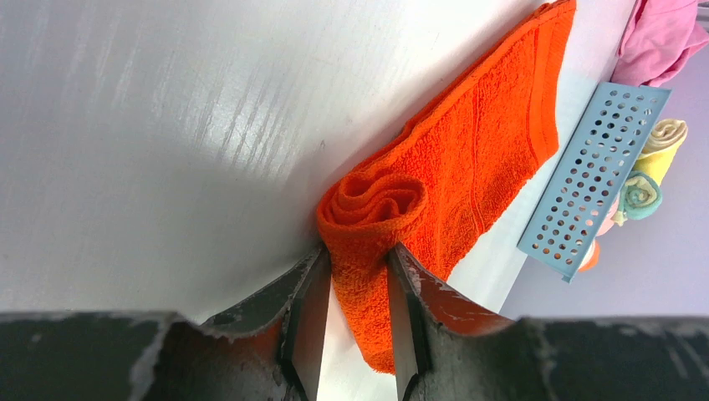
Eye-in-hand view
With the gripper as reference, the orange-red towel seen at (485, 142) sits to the right.
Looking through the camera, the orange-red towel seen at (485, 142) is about 21 cm away.
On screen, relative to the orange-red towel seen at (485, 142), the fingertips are lower.
